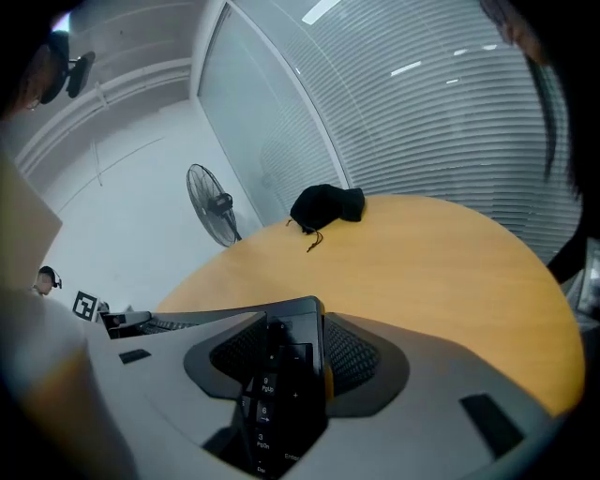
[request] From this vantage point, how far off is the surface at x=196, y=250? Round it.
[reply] about 1.24 m
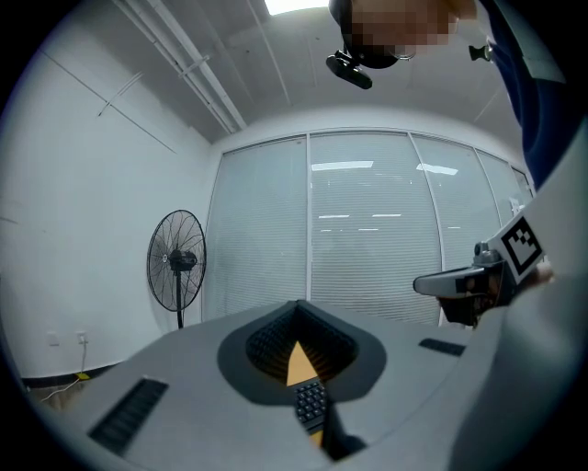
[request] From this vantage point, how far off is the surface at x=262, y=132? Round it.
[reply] about 1.39 m
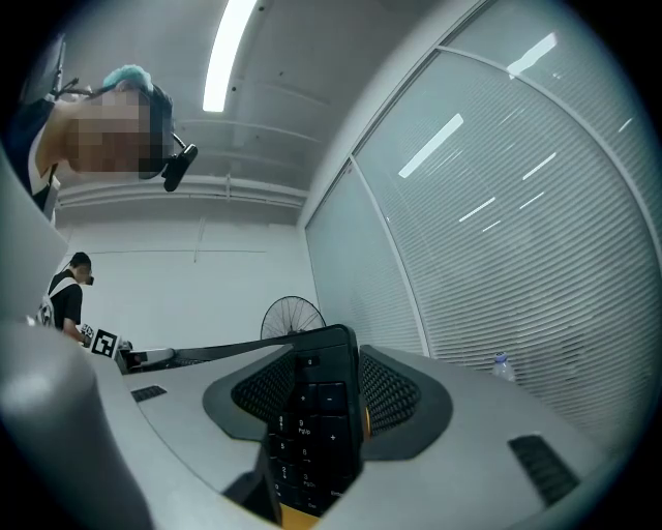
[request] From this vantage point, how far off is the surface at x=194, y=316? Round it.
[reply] about 1.18 m
